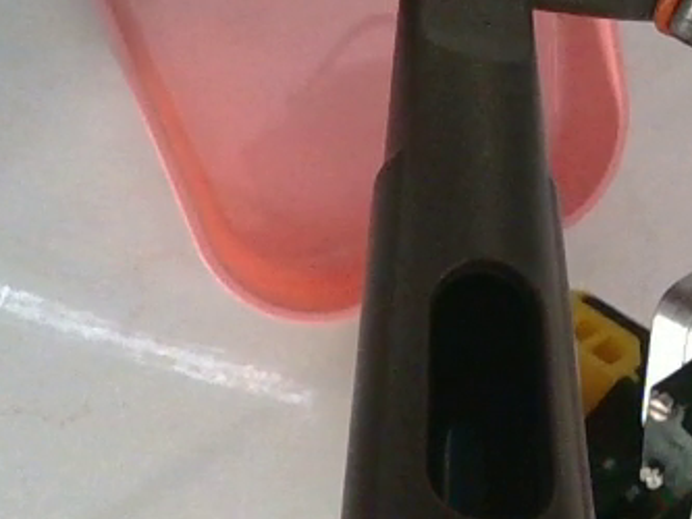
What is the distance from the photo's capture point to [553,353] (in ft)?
0.28

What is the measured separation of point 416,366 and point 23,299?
18.5cm

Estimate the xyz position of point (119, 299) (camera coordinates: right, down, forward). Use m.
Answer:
(-0.066, 0.012, 0.251)

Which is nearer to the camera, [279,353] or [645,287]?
[279,353]

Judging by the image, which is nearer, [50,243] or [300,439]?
[50,243]

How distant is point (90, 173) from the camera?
23.3cm

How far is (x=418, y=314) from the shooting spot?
0.286 feet

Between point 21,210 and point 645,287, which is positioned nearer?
point 21,210

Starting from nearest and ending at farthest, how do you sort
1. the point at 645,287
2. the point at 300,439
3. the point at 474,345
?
the point at 474,345
the point at 300,439
the point at 645,287

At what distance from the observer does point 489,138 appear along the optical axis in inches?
3.97

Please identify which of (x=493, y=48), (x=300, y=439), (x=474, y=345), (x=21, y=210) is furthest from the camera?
(x=300, y=439)

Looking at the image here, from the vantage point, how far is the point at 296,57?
0.777 ft

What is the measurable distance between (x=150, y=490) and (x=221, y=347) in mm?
58

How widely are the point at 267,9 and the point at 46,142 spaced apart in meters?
0.07

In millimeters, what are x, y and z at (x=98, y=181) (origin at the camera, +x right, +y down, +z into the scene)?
(-67, -21, 235)

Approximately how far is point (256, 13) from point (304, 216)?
0.06 meters

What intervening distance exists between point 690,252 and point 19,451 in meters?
0.26

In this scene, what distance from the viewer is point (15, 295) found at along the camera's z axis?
0.789 feet

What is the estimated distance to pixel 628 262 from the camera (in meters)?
0.31

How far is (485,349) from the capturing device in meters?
0.09

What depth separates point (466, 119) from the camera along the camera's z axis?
0.10 meters

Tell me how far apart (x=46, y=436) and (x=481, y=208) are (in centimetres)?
20.9

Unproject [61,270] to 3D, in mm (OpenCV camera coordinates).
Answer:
(-79, 3, 242)
